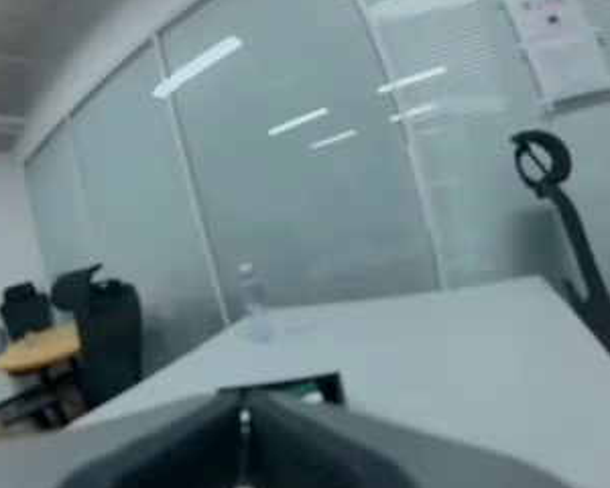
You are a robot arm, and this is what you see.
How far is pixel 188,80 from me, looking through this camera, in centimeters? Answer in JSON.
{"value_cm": 146.2}
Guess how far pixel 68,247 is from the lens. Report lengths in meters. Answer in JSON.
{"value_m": 2.175}
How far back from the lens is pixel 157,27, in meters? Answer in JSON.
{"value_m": 1.454}
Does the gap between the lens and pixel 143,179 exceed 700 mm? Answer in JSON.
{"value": true}
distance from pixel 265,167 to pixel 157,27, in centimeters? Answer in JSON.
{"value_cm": 115.0}
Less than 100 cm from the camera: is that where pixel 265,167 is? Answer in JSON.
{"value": false}
